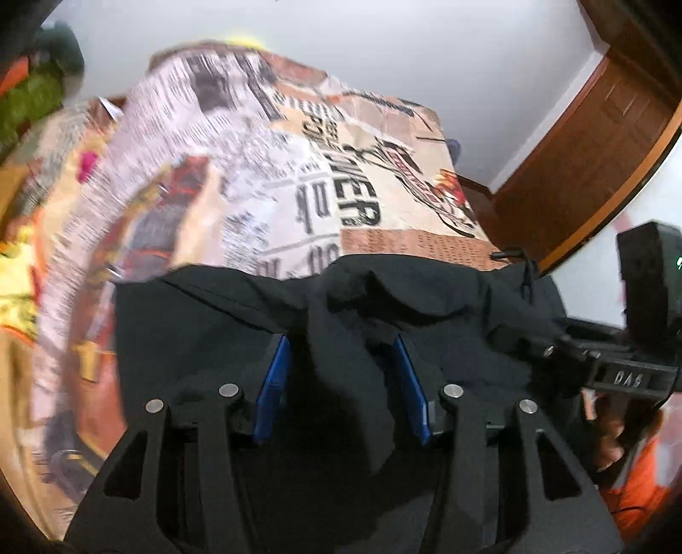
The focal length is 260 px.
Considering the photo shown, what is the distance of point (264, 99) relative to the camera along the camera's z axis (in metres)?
0.36

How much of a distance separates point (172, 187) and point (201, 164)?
4.8 centimetres

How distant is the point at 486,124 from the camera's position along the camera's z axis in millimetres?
1407

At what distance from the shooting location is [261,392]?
0.08m

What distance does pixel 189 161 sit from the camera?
0.878 ft

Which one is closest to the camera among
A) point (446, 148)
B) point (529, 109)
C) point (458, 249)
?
point (458, 249)

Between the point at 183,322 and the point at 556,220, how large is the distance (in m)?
2.14

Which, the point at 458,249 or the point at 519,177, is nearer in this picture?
the point at 458,249

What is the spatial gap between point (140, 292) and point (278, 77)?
0.47 metres

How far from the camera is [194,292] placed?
0.590 feet

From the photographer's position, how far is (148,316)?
0.17 m

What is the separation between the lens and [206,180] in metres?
0.28

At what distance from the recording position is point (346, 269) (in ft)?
0.45

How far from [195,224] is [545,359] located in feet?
1.09

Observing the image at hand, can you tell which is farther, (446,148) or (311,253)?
(446,148)

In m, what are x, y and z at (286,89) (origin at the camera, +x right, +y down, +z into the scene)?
(-0.110, -0.366, 0.411)

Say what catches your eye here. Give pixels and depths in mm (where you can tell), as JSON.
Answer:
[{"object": "large black garment", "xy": [448, 307], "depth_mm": 146}, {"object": "newspaper-print cover", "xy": [299, 179], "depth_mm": 260}, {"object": "wooden door", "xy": [597, 149]}]

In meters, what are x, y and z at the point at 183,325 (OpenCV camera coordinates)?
(-0.121, 0.039, 0.172)
